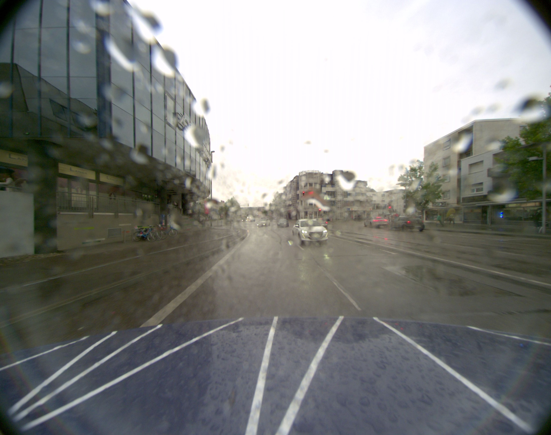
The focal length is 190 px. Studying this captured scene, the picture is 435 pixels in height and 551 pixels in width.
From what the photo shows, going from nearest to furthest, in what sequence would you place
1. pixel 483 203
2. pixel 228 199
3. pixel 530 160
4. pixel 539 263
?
pixel 539 263, pixel 530 160, pixel 483 203, pixel 228 199

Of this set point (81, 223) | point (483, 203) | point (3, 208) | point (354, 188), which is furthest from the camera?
point (354, 188)

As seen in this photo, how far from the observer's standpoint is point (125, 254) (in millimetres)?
9233

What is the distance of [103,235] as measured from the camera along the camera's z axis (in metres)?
11.6

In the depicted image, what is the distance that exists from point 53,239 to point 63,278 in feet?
15.7

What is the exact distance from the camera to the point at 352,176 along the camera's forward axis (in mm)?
72249

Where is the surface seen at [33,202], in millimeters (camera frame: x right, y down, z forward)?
(-10370, -739, 8265)

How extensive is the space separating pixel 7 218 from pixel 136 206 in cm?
666

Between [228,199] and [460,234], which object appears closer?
[460,234]

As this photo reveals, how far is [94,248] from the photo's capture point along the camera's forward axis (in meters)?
10.6

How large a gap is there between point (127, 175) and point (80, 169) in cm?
275

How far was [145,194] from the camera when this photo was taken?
19431mm

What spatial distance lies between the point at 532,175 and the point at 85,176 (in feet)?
105

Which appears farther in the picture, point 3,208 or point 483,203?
point 483,203

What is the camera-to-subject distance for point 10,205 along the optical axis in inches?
298

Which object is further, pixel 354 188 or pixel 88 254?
pixel 354 188

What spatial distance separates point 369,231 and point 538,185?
1271 centimetres

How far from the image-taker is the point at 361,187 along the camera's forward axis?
72.3m

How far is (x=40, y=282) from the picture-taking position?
5.43 meters

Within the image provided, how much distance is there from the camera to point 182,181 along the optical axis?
17341mm

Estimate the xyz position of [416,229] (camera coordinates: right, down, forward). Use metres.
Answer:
(12.45, 0.89, 17.28)

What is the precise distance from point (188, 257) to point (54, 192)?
723cm

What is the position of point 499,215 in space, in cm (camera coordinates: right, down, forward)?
(2679, -56, 2323)
